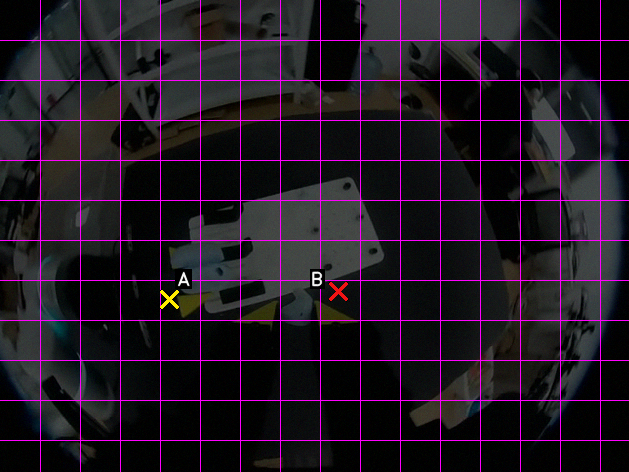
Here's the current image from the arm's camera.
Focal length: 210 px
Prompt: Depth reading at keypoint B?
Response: 309 mm

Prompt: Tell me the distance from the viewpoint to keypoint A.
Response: 277 mm

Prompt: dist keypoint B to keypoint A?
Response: 276 mm

